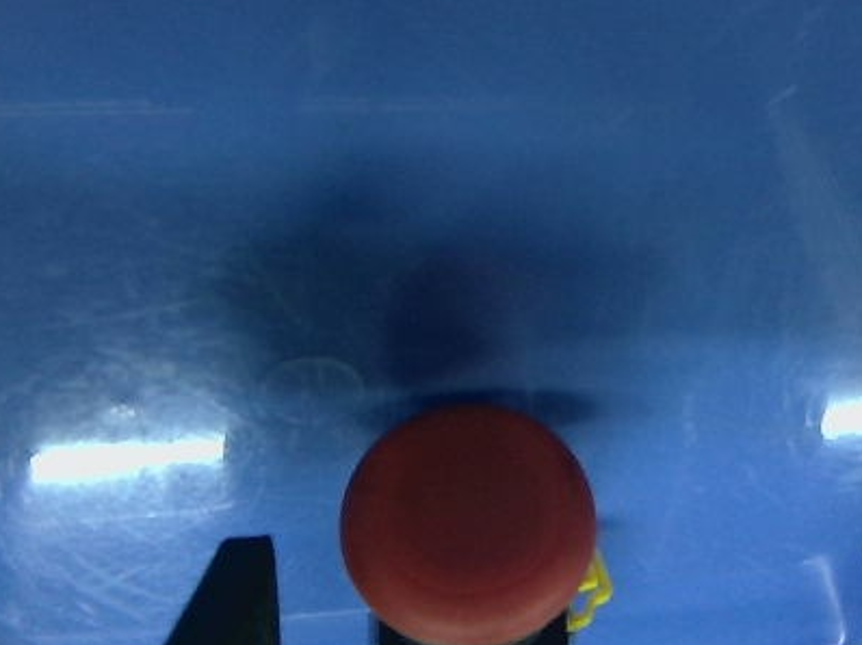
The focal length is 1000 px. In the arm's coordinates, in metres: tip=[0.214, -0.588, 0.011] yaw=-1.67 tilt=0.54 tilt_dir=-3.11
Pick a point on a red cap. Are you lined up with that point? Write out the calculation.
Red cap: pixel (466, 518)
Spot straight below the gripper: (558, 444)
Error right in the image: about -0.017 m
Error up in the image: about 0.014 m, after correcting for the viewing angle (in raw pixels, the point is below the landing spot)
Image right, in the arm's axes = (cos(yaw), sin(yaw)) = (cos(-1.67), sin(-1.67)) = (-0.099, -0.995)
Image up, in the arm's axes = (-sin(yaw), cos(yaw)) = (0.995, -0.099)
Move = error right * image right + error up * image up = -0.017 * (-0.099, -0.995) + 0.014 * (0.995, -0.099) = (0.016, 0.016) m
New position = tip + move = (0.214, -0.588) + (0.016, 0.016) = (0.230, -0.572) m
Distance to move = sqrt(0.016^2 + 0.016^2) = 0.023 m
Lined up (within 0.02 m)? 0.023 >= 0.02, so no
